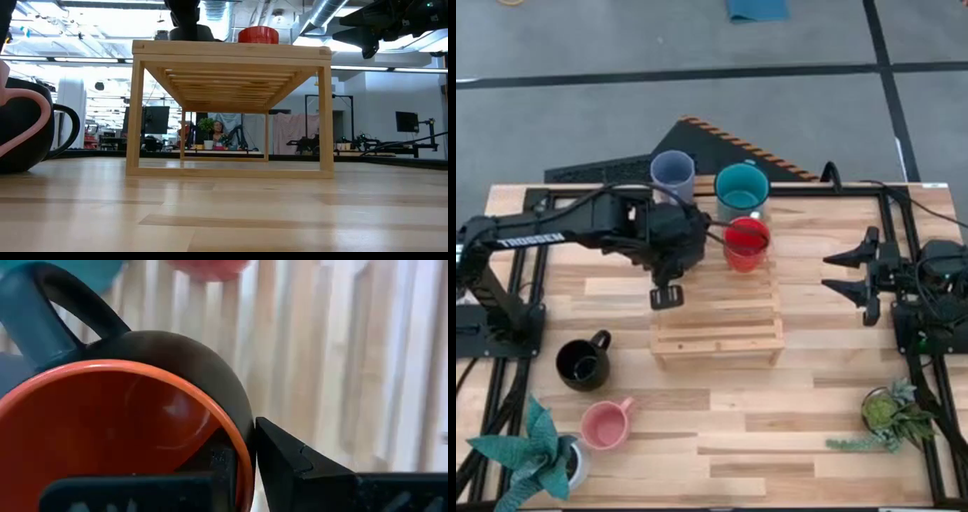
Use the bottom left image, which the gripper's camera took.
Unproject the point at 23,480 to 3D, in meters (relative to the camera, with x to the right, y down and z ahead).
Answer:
(-0.076, 0.035, 0.085)

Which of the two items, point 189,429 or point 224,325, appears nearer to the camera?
point 189,429

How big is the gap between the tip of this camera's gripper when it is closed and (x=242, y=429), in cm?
3.7

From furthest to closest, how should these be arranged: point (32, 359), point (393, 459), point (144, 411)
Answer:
point (393, 459) > point (144, 411) > point (32, 359)

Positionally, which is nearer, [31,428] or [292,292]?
[31,428]

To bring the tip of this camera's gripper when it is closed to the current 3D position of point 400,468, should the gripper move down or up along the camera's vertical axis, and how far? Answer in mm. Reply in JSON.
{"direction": "down", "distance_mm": 44}

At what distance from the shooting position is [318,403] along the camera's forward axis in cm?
18.5

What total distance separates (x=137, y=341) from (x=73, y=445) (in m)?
0.063

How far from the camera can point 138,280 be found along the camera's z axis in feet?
0.698

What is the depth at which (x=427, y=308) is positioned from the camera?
17.9cm

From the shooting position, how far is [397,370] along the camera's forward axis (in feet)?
0.595

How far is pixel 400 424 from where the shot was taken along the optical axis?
17.7cm

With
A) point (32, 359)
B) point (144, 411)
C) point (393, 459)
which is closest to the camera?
point (32, 359)

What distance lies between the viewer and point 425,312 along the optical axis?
17.9cm

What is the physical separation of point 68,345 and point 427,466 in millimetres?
242

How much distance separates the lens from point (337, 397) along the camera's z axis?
183mm

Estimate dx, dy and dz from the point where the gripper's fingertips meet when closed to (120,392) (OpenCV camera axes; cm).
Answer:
(-6.5, -1.7, 0.8)

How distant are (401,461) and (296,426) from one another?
8.5 cm

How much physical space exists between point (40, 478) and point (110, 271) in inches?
7.69

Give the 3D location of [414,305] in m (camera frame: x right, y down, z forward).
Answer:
(0.152, -0.067, 0.181)

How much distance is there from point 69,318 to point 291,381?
222mm

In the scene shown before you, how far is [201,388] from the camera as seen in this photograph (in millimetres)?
64

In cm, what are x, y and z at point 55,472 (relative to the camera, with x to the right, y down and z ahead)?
(-7.4, 3.7, 9.7)

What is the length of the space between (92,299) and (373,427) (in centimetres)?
20.4

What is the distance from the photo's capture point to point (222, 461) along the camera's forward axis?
0.065 metres

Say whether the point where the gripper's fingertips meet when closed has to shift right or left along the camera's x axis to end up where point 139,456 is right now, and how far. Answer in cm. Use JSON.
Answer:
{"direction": "left", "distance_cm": 5.8}

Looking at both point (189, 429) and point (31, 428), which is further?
point (189, 429)
